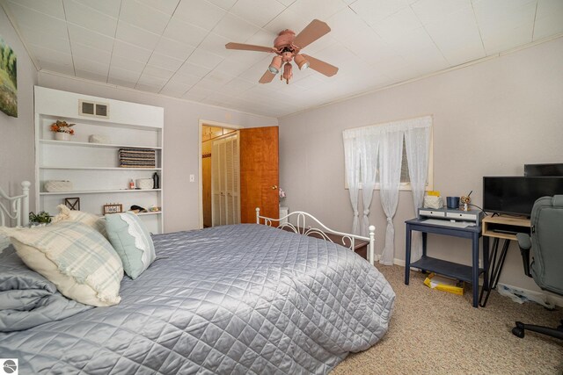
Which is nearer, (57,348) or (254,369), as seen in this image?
(57,348)

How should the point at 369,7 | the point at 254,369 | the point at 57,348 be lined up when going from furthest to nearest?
the point at 369,7
the point at 254,369
the point at 57,348

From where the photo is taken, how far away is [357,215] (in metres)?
3.66

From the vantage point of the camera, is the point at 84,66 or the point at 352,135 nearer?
the point at 84,66

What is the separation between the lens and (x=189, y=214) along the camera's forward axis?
3877 millimetres

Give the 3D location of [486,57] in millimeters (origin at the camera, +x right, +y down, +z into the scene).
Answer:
(2174, -1384, 2525)

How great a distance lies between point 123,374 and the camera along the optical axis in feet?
2.57

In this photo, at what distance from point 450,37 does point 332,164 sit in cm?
220

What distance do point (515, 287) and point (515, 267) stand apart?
0.21 m

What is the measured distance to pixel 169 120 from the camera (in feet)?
12.0

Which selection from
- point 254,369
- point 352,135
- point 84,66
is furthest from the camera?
point 352,135

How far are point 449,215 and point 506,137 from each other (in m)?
0.97

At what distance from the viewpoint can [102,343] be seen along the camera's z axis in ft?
2.60

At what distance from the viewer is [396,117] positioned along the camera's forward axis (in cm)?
324

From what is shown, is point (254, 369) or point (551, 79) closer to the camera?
point (254, 369)

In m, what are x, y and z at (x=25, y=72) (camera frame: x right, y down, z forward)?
(-2.49, -1.12, 2.31)

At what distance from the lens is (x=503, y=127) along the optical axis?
247cm

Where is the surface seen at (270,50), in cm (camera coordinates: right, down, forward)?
(-9, -111, 192)

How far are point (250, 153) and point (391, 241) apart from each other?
2.70 m

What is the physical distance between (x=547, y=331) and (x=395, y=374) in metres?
1.20

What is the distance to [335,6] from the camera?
5.81ft

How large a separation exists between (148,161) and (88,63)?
1.23m

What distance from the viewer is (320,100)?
3881 mm
